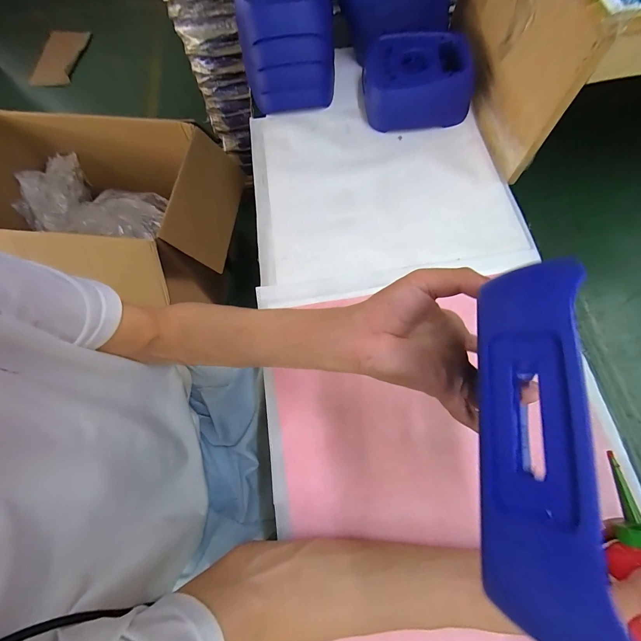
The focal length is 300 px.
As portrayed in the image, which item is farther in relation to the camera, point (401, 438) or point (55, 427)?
point (401, 438)

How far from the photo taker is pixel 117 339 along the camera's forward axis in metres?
0.278

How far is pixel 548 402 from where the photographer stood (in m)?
0.121

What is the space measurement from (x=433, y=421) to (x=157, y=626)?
306 millimetres

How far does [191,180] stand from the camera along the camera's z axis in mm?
912

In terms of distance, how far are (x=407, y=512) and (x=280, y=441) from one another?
158 mm

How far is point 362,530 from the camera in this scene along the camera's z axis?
0.319 metres

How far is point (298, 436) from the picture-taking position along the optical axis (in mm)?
368

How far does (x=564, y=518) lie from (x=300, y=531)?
289mm

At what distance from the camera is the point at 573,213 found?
50.8cm

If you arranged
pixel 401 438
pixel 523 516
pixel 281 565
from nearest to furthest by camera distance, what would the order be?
pixel 523 516, pixel 281 565, pixel 401 438

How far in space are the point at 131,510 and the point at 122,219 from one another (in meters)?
1.010

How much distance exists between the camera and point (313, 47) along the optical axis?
1.577ft

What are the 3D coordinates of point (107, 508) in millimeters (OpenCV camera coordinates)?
(-196, 173, 279)

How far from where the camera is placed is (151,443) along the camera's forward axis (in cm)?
35.6

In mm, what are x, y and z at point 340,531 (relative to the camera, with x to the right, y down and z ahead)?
(22, 223, 320)

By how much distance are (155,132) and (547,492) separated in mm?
1183

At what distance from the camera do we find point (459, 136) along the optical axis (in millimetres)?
524

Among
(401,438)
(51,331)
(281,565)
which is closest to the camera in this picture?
(51,331)

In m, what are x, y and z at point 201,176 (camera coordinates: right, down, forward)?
(-0.361, -0.434, 0.918)

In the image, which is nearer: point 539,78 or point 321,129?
point 539,78

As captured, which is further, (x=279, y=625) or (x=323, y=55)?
(x=323, y=55)

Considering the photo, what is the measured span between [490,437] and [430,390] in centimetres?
8.5
